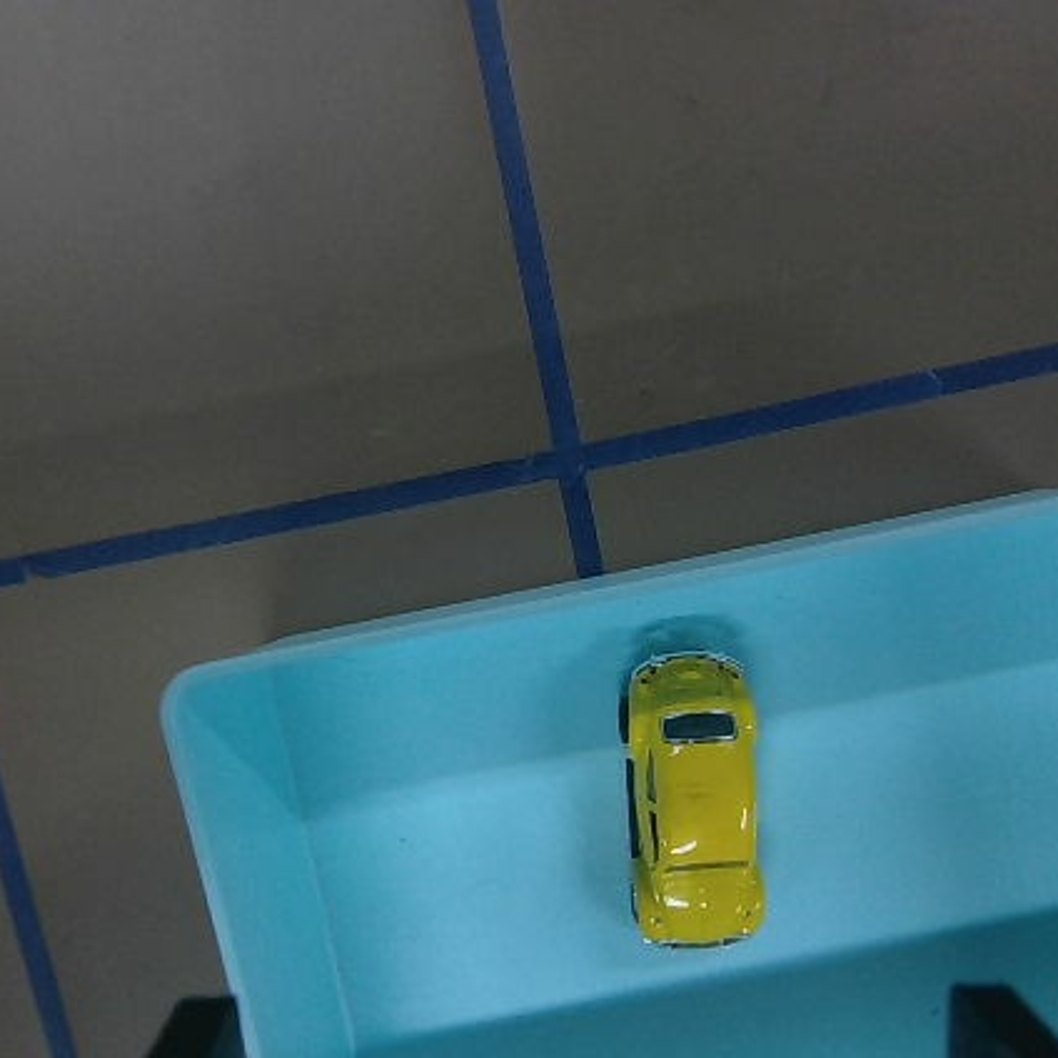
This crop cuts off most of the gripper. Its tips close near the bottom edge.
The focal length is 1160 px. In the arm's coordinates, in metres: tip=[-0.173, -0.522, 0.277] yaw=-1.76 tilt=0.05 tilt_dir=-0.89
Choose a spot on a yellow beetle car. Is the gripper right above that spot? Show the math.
Yellow beetle car: at (687, 717)
Spot straight below the gripper: (514, 696)
Offset right in the image ≈ 0.059 m
Offset up in the image ≈ -0.004 m
Image right, in the arm's axes = (cos(yaw), sin(yaw)) = (cos(-1.76), sin(-1.76)) = (-0.188, -0.982)
Image up, in the arm's axes = (-sin(yaw), cos(yaw)) = (0.982, -0.188)
Move = offset right · image right + offset up · image up = 0.059 · (-0.188, -0.982) + (-0.004) · (0.982, -0.188) = (-0.015, -0.057) m
New position = tip + move = (-0.173, -0.522) + (-0.015, -0.057) = (-0.188, -0.579) m
Distance to move = √((-0.015)² + (-0.057)²) = 0.059 m
Lined up (within 0.02 m)? 0.059 ≥ 0.02, so no
